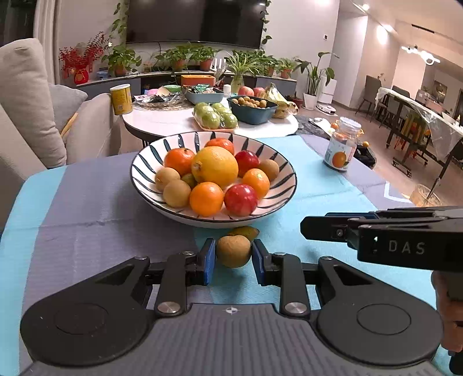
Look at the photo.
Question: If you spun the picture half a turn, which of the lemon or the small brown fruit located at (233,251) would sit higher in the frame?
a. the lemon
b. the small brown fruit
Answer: b. the small brown fruit

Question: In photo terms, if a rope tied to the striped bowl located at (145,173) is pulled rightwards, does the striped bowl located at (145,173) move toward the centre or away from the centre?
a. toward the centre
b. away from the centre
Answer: a. toward the centre

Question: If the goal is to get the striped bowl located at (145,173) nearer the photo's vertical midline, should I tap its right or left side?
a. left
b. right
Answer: a. left

